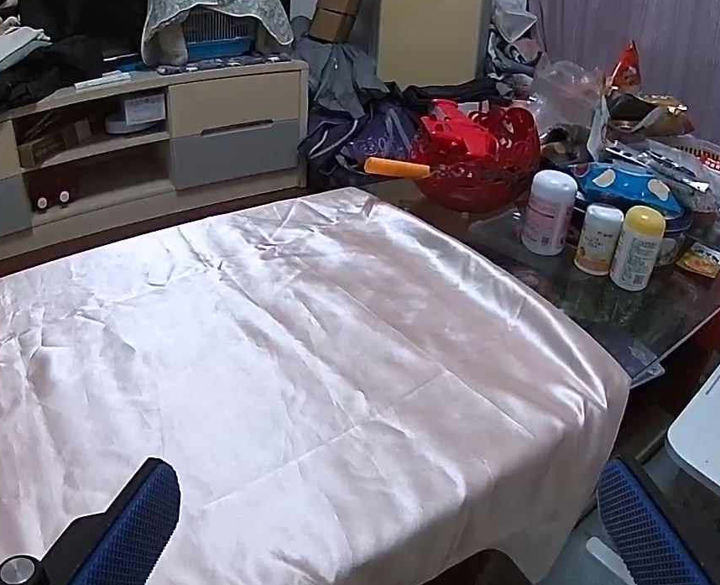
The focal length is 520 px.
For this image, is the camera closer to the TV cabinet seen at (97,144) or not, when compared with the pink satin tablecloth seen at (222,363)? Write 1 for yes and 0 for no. 0
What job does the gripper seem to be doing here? No clear task is under way, as the open gripper is just held over the cloth-covered surface without grasping anything.
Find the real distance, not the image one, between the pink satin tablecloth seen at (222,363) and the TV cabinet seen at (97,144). Around 138.4 centimeters, point to point.
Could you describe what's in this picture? A shiny pale pink cloth covers a surface in a cluttered room, with a red basket, capped bottles and other items on a glass-topped table beside it, a low cabinet behind, and two blue gripper fingers at the bottom edge.
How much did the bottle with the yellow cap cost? I can't tell its price from the photo.
